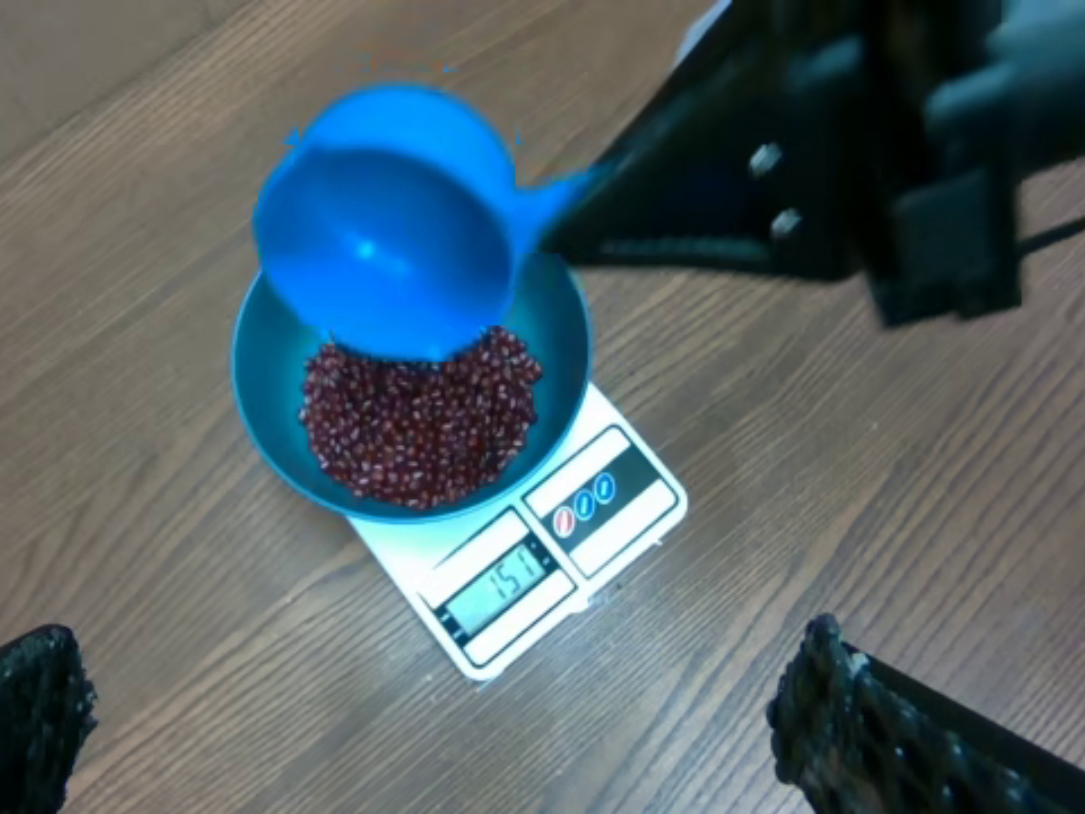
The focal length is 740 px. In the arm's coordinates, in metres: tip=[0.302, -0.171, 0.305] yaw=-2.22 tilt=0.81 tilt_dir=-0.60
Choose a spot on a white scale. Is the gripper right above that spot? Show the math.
White scale: pixel (500, 568)
Where the gripper would land: (475, 676)
Error right in the image ≈ 0.014 m
Error up in the image ≈ 0.054 m
Image right, in the arm's axes = (cos(yaw), sin(yaw)) = (cos(-2.22), sin(-2.22)) = (-0.605, -0.797)
Image up, in the arm's axes = (-sin(yaw), cos(yaw)) = (0.797, -0.605)
Move = error right * image right + error up * image up = 0.014 * (-0.605, -0.797) + 0.054 * (0.797, -0.605) = (0.035, -0.044) m
Goal = tip + move = (0.302, -0.171) + (0.035, -0.044) = (0.337, -0.215) m
Distance to move = sqrt(0.035^2 + (-0.044)^2) = 0.056 m
Lined up (within 0.02 m)? 0.056 >= 0.02, so no
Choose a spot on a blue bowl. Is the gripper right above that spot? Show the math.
Blue bowl: pixel (274, 342)
Where the gripper would land: (475, 676)
Error right in the image ≈ -0.098 m
Error up in the image ≈ 0.158 m
Image right, in the arm's axes = (cos(yaw), sin(yaw)) = (cos(-2.22), sin(-2.22)) = (-0.605, -0.797)
Image up, in the arm's axes = (-sin(yaw), cos(yaw)) = (0.797, -0.605)
Move = error right * image right + error up * image up = -0.098 * (-0.605, -0.797) + 0.158 * (0.797, -0.605) = (0.185, -0.017) m
Goal = tip + move = (0.302, -0.171) + (0.185, -0.017) = (0.487, -0.188) m
Distance to move = sqrt(0.185^2 + (-0.017)^2) = 0.186 m
Lined up (within 0.02 m)? 0.186 >= 0.02, so no
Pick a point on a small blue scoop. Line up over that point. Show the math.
Small blue scoop: pixel (401, 224)
Where the gripper would land: (475, 676)
Error right in the image ≈ -0.019 m
Error up in the image ≈ 0.135 m
Image right, in the arm's axes = (cos(yaw), sin(yaw)) = (cos(-2.22), sin(-2.22)) = (-0.605, -0.797)
Image up, in the arm's axes = (-sin(yaw), cos(yaw)) = (0.797, -0.605)
Move = error right * image right + error up * image up = -0.019 * (-0.605, -0.797) + 0.135 * (0.797, -0.605) = (0.119, -0.067) m
Goal = tip + move = (0.302, -0.171) + (0.119, -0.067) = (0.421, -0.238) m
Distance to move = sqrt(0.119^2 + (-0.067)^2) = 0.137 m
Lined up before moving (within 0.02 m)? 0.137 >= 0.02, so no
